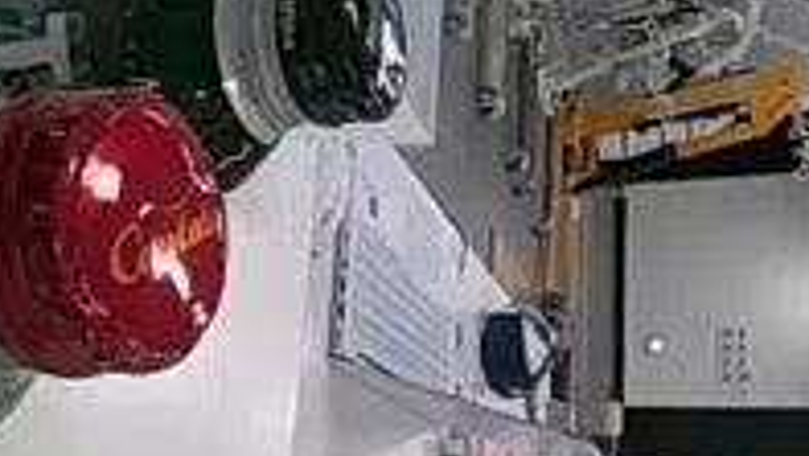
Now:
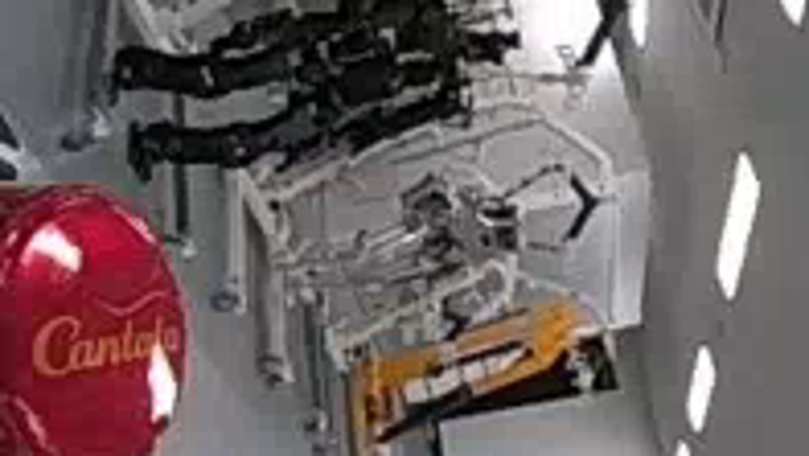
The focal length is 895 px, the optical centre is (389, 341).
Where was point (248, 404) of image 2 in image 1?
[458, 132]
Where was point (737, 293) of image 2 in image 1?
out of view
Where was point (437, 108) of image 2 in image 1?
out of view
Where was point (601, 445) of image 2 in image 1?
[796, 230]
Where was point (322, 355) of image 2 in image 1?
[532, 95]
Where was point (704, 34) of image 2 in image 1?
out of view
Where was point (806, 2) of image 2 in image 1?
out of view
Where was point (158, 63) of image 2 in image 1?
out of view
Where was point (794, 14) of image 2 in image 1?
out of view
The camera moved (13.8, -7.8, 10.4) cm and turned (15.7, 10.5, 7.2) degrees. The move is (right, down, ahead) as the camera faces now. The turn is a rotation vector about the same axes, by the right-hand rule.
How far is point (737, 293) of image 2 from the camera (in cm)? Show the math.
Match in image 1: out of view, so can't triangulate
Depth ≈ 540.6 cm
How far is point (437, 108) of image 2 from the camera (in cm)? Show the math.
Match in image 1: out of view, so can't triangulate
Depth ≈ 305.9 cm
